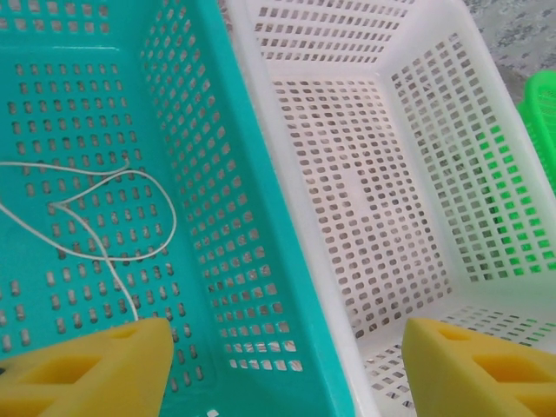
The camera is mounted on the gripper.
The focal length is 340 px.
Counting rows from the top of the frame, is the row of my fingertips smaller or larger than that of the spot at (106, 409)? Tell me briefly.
The row number is smaller for the fingertips.

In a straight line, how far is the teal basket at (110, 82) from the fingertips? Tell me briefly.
Roughly 0.26m.

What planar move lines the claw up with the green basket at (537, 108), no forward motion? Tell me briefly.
Slide 0.27m right and 0.01m up.

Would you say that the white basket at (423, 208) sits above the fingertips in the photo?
Yes.

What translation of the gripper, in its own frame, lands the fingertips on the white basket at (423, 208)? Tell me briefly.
Go 0.15m right, 0.09m down and 0.27m forward.

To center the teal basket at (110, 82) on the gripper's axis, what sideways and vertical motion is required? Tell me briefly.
It's 0.14m left and 0.05m up.

